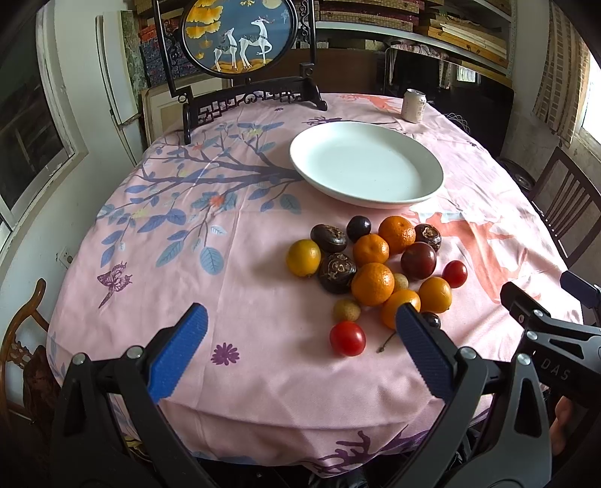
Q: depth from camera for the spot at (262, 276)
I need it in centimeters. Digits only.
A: 23.9
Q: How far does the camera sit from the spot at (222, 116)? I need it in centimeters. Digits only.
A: 55.2
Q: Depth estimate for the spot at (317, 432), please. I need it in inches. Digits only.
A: 5.0
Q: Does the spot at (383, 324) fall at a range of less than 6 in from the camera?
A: nope
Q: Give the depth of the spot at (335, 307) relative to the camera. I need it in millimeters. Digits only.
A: 198
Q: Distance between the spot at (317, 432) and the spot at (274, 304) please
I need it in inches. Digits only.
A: 5.0
